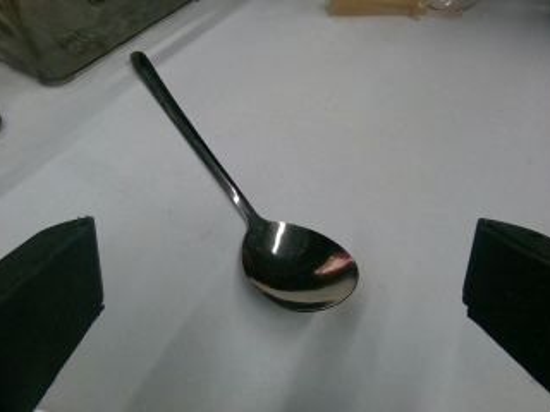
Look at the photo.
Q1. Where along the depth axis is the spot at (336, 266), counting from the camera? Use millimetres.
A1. 132 mm

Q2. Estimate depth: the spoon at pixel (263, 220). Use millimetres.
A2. 158 mm

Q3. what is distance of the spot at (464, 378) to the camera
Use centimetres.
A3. 13.3 cm

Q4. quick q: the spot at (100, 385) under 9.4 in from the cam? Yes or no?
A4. yes

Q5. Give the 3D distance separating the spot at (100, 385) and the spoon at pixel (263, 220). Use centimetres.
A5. 8.4 cm

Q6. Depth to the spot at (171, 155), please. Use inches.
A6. 6.9 in

